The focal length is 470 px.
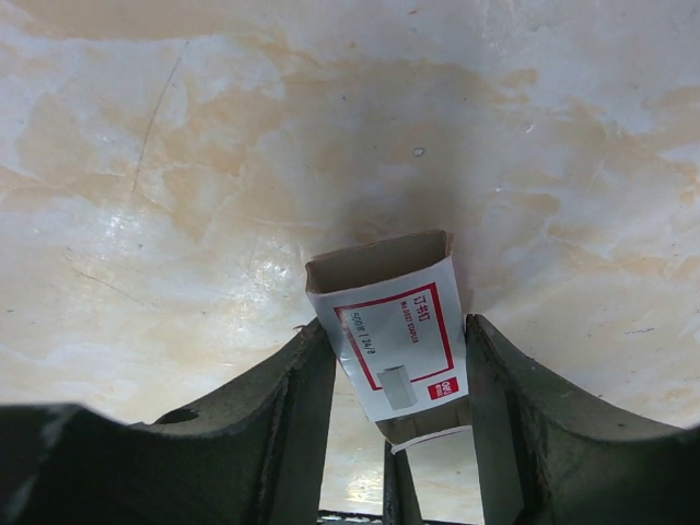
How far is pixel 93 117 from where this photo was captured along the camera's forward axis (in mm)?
98

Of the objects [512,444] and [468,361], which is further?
[468,361]

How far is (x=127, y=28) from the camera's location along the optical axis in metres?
0.085

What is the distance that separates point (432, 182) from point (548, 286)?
0.059 meters

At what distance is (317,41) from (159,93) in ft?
0.107

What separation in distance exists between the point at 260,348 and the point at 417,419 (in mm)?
65

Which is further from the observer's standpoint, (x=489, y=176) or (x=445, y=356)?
(x=445, y=356)

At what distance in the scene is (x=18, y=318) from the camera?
5.70 inches

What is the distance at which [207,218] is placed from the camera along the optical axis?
4.65 inches

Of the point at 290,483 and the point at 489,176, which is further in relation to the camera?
the point at 489,176

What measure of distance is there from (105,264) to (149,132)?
0.045m

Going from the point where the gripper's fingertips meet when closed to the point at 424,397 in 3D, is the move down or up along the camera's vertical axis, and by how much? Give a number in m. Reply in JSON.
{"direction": "down", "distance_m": 0.026}

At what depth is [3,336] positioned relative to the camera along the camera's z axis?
151 mm

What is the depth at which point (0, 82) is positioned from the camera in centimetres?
9.3

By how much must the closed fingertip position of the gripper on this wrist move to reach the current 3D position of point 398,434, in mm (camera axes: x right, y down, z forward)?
(3, 45, 27)

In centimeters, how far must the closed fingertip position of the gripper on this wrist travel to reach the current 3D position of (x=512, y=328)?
4.2

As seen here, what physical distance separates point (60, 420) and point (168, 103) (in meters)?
0.075

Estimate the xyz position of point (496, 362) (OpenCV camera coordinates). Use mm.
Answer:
(31, 21, 99)

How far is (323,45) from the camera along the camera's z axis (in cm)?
8.8

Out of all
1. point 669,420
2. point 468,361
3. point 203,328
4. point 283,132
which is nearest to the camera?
point 283,132

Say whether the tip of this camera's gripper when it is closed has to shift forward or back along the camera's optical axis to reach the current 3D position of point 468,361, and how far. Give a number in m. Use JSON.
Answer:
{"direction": "back", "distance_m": 0.021}

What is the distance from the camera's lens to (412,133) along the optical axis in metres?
0.102

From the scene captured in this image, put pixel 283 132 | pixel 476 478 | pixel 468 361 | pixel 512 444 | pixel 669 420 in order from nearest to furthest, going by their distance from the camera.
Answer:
1. pixel 512 444
2. pixel 283 132
3. pixel 468 361
4. pixel 669 420
5. pixel 476 478

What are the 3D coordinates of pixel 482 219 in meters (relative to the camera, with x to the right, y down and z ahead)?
(0.035, -0.011, 0.121)

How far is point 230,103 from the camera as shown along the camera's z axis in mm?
96

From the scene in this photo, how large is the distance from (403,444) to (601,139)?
0.413ft

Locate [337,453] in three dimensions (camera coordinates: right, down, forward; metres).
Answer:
(-0.006, 0.094, 0.235)
